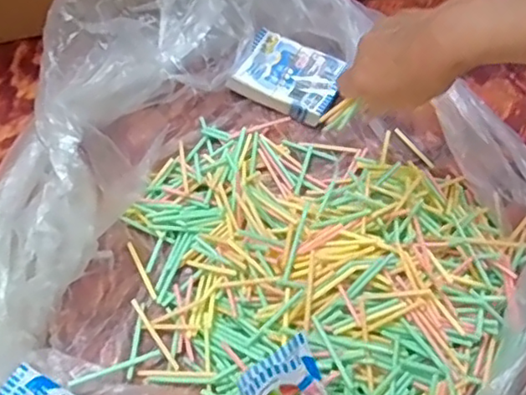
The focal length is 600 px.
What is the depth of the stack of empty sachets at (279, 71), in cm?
61.0
